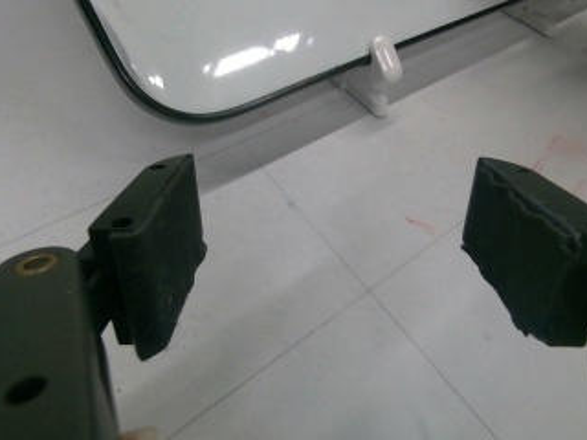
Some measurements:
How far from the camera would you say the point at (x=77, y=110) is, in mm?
195
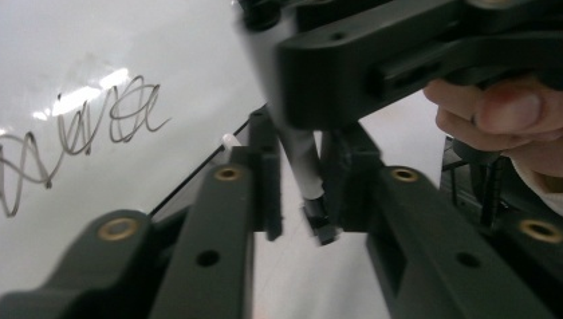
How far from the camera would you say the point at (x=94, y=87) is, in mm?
173
